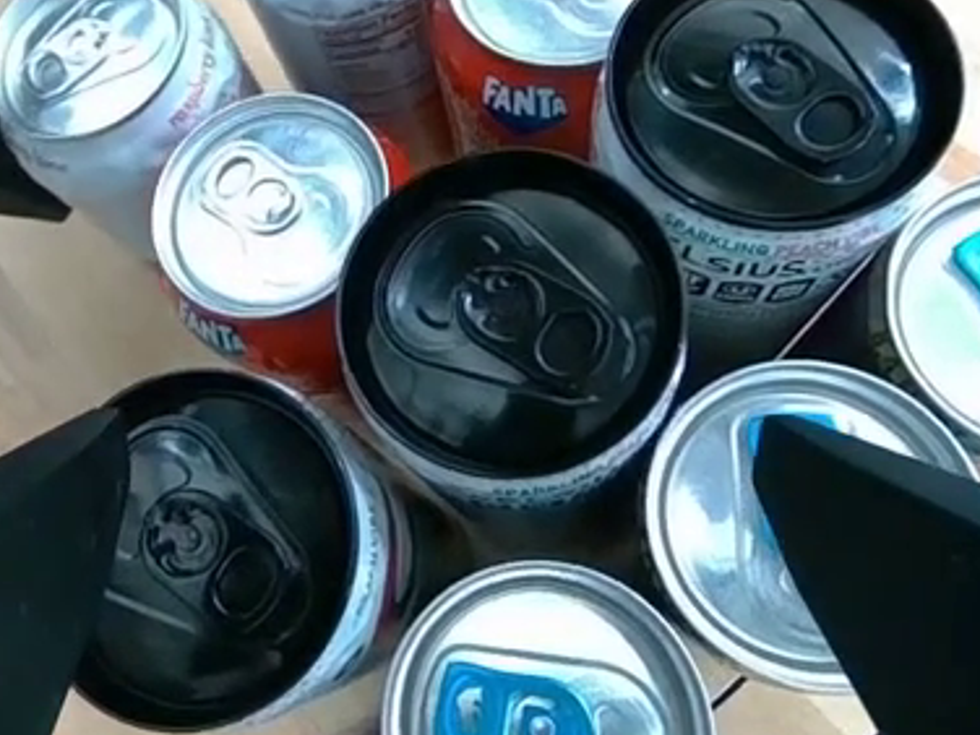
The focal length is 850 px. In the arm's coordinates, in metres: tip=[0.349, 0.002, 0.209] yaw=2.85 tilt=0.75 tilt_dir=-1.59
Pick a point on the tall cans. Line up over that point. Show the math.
Tall cans: pixel (512, 314)
Where the gripper would land: (485, 467)
Offset right in the image ≈ 0.004 m
Offset up in the image ≈ 0.023 m
Image right, in the arm's axes = (cos(yaw), sin(yaw)) = (cos(2.85), sin(2.85)) = (-0.958, 0.287)
Image up, in the arm's axes = (-sin(yaw), cos(yaw)) = (-0.287, -0.958)
Move = offset right × image right + offset up × image up = 0.004 × (-0.958, 0.287) + 0.023 × (-0.287, -0.958) = (-0.010, -0.021) m
Goal = tip + move = (0.349, 0.002) + (-0.010, -0.021) = (0.339, -0.019) m
Distance to move = √((-0.010)² + (-0.021)²) = 0.023 m
Lined up to begin with (within 0.02 m)? 0.023 ≥ 0.02, so no
